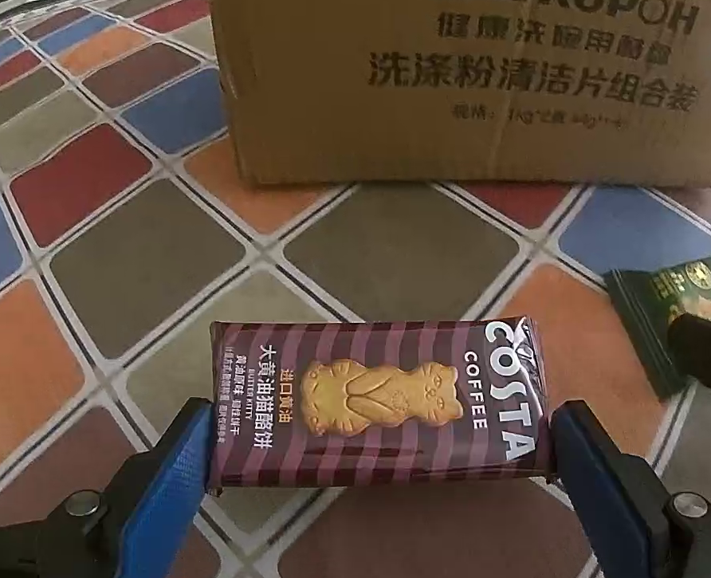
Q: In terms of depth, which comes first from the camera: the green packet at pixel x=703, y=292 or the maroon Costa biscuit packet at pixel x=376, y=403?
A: the maroon Costa biscuit packet
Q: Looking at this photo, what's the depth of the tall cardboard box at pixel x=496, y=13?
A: about 0.133 metres
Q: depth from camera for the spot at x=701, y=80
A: about 0.145 metres
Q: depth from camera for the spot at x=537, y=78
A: about 0.153 metres
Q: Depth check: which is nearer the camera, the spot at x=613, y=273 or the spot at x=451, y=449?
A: the spot at x=451, y=449
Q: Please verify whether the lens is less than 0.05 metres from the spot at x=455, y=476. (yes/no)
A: no
